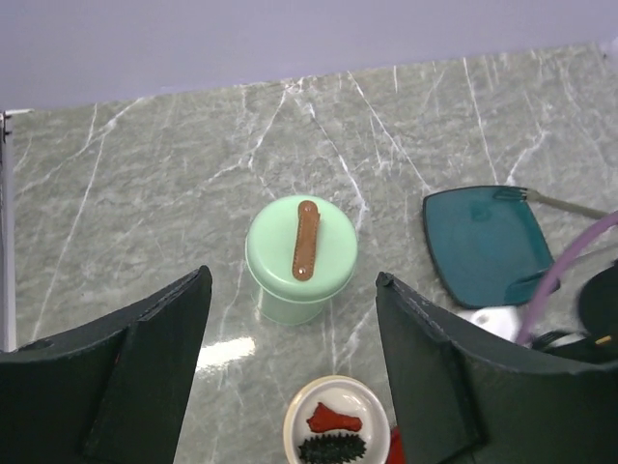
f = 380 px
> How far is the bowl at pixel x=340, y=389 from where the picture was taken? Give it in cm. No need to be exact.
About 44 cm from the camera.
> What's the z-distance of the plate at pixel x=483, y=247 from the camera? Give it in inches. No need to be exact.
Looks like 22 in.
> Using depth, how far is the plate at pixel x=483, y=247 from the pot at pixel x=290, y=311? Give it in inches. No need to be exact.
They're about 12 in apart.
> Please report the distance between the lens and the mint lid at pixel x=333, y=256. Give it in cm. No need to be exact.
The camera is 36 cm from the mint lid at pixel x=333, y=256.
